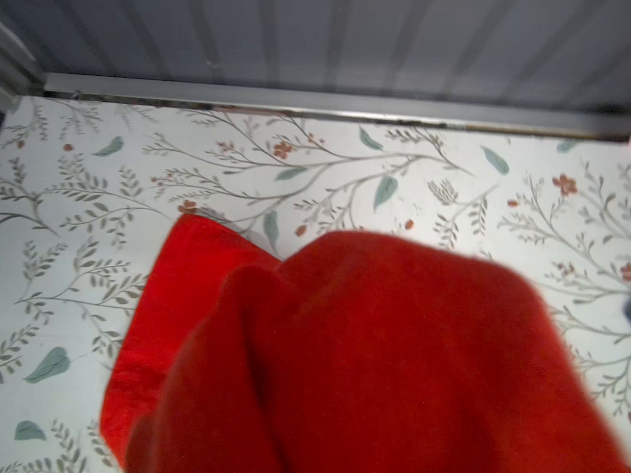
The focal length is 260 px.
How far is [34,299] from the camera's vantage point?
18.5 cm

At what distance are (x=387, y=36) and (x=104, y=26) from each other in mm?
255

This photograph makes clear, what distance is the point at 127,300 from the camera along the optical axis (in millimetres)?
191

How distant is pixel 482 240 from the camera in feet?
0.73

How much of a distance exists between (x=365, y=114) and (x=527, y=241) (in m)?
0.17

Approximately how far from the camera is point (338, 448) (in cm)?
10.9

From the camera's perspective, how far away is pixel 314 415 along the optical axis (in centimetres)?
8.8

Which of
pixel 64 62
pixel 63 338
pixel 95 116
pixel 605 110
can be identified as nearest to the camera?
pixel 63 338

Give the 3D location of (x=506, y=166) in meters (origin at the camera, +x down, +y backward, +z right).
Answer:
(-0.056, -0.240, 0.161)

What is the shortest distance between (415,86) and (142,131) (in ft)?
0.86

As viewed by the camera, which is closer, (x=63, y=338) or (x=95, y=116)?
(x=63, y=338)

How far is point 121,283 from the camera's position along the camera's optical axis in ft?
0.63

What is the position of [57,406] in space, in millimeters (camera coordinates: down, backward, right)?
(111, -170, -181)

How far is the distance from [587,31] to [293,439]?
33.4 centimetres

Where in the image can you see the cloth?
(365, 348)

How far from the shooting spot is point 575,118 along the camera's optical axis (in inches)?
11.07

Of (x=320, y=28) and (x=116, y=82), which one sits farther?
(x=116, y=82)

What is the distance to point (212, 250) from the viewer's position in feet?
0.66
